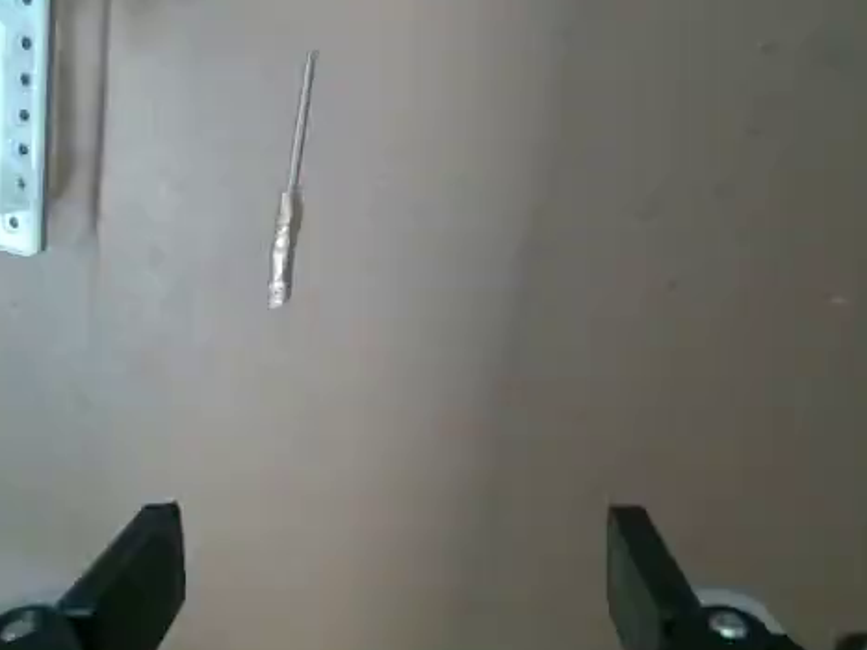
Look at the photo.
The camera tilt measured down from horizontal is 69 deg.
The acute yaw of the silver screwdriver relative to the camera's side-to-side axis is 80 deg.
